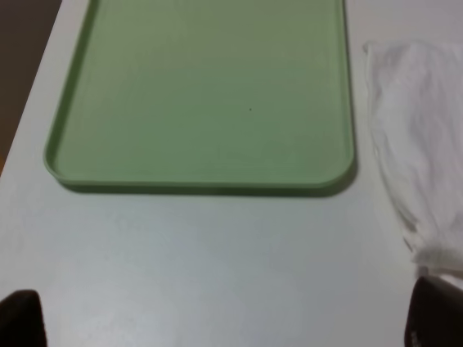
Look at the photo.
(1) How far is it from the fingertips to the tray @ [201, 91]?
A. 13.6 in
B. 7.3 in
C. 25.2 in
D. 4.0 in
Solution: A. 13.6 in
